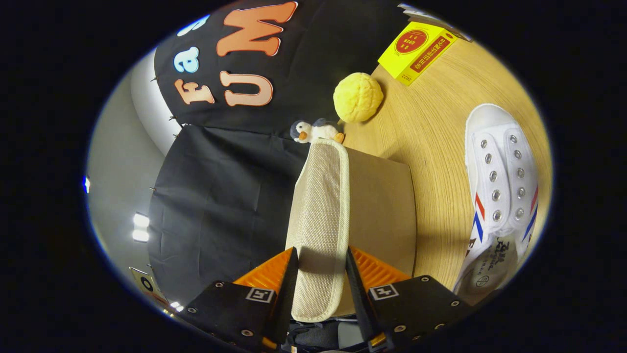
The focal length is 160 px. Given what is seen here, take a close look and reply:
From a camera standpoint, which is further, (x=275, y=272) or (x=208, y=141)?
(x=208, y=141)

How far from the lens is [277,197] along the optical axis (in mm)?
1020

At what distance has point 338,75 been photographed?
1.797ft

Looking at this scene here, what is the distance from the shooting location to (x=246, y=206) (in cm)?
94.8

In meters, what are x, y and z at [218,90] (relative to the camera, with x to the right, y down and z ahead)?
(-0.569, -0.599, 0.625)

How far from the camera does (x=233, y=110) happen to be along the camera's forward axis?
0.82 m

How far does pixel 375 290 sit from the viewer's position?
6.4cm

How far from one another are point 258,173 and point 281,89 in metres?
0.63

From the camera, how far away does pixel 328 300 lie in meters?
0.11

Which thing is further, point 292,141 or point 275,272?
point 292,141

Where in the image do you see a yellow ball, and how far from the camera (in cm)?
(358,97), 33.6 cm

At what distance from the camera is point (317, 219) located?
14.3 centimetres

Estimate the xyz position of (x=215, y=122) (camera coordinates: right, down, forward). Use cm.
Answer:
(-77.4, -51.8, 94.7)

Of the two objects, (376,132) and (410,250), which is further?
(376,132)

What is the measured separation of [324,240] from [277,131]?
1.06 meters

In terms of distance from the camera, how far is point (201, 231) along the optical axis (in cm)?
81.8

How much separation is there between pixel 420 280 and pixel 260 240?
100.4cm

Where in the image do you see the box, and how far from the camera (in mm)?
[382,210], 190 mm

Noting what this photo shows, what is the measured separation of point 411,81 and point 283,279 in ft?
1.40
